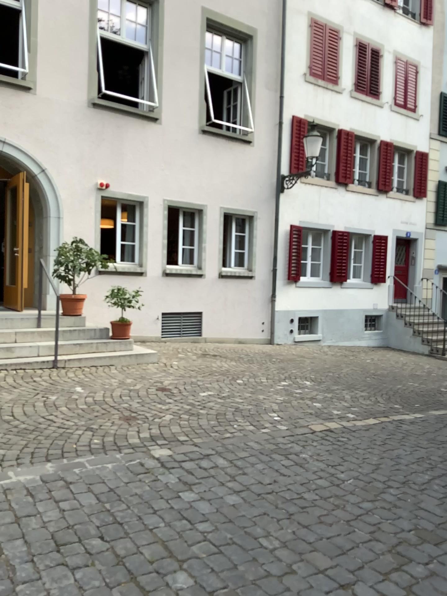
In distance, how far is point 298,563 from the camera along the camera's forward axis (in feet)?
8.24

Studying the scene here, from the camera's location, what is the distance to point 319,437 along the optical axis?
473 centimetres

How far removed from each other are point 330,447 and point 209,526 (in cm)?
194

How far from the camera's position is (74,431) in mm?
4352

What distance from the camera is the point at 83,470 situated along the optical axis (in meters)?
3.53

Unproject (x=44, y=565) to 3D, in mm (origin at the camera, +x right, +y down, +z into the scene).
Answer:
(-856, 1280, 2334)

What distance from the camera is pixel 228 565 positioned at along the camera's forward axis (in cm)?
244

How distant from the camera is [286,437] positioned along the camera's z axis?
15.3ft

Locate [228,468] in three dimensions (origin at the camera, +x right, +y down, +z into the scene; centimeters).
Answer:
(3, 133, 380)

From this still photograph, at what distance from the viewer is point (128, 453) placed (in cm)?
392

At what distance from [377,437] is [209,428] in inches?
65.0

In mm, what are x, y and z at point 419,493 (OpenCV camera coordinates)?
(1382, 1401, 3488)

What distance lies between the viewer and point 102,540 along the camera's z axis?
259 centimetres

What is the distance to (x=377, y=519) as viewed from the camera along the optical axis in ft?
10.0
